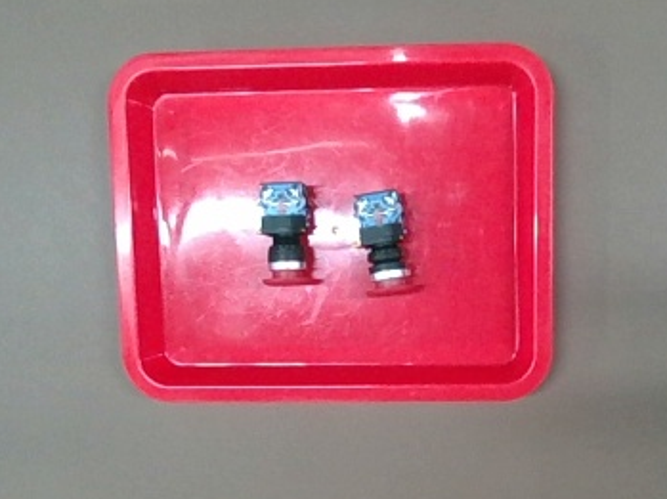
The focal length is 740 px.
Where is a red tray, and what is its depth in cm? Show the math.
Position in the image: (444, 125)
Endpoints: (117, 226), (550, 220)
Apparent size = sqrt((550 - 117)^2 + (226 - 220)^2) = 433 px
Real size ≈ 33.0 cm
Distance from the camera = focal length * real size / apparent size = 740 * 33.0 / 433 = 56.4 cm
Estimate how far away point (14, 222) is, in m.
0.598
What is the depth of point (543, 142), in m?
0.547
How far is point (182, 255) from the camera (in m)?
0.594
